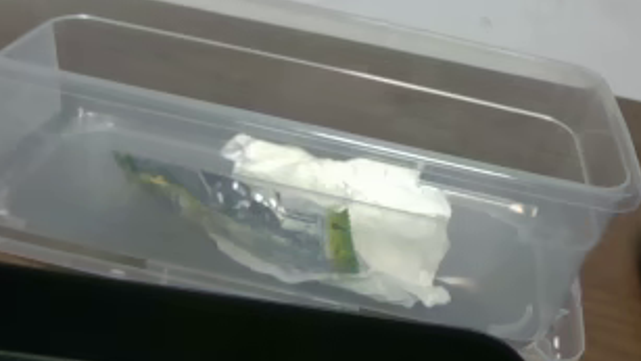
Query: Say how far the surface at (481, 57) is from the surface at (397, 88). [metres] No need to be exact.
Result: 0.05 metres
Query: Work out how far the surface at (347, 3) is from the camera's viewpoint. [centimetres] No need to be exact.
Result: 59 centimetres
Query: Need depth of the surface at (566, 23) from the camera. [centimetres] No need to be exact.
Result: 56 centimetres
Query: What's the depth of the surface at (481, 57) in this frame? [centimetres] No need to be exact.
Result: 37 centimetres
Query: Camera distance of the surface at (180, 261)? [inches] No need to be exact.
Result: 13 inches
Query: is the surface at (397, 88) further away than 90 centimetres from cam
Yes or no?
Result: no
